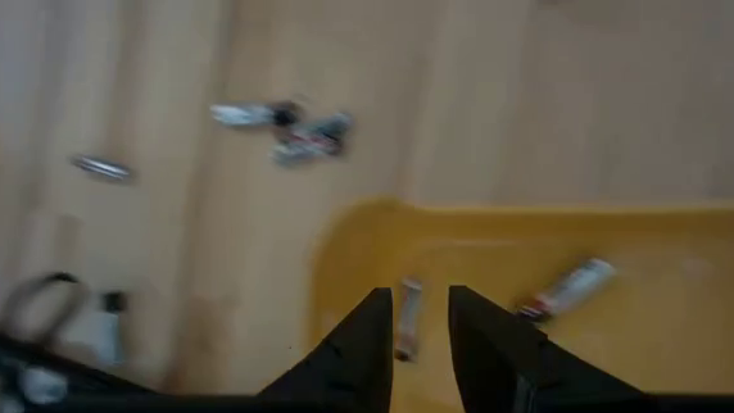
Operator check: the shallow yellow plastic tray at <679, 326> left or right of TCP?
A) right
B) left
A) right
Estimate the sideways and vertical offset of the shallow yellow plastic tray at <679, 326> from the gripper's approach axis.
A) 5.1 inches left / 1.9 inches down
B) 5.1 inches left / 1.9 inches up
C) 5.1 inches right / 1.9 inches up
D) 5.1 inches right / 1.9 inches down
D) 5.1 inches right / 1.9 inches down
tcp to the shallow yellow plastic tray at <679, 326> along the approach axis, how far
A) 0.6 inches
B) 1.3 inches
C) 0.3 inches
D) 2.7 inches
D) 2.7 inches
